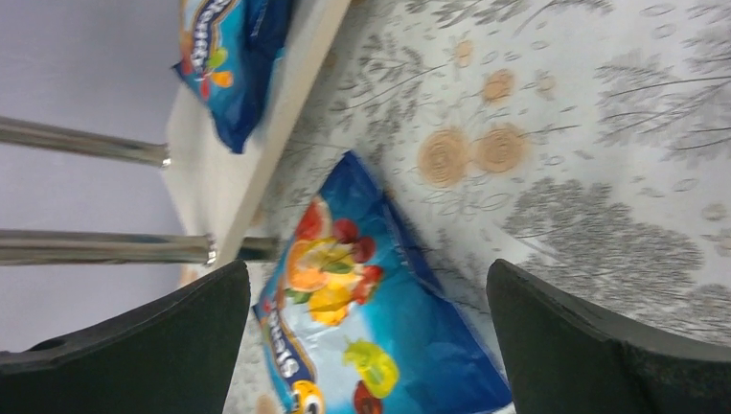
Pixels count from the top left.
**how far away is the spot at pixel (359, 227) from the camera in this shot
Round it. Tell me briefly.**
Somewhere near 0.28 metres.

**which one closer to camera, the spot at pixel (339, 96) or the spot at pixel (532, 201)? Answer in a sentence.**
It looks like the spot at pixel (532, 201) is nearer.

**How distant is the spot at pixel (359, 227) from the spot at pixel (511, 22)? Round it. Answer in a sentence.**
My estimate is 0.16 metres.

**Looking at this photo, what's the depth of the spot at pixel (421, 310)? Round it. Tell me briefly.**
Close to 0.24 metres.

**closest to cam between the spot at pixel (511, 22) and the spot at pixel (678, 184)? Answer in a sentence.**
The spot at pixel (678, 184) is nearer.

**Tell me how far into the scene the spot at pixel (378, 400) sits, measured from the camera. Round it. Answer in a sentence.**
The spot at pixel (378, 400) sits about 0.24 metres away.

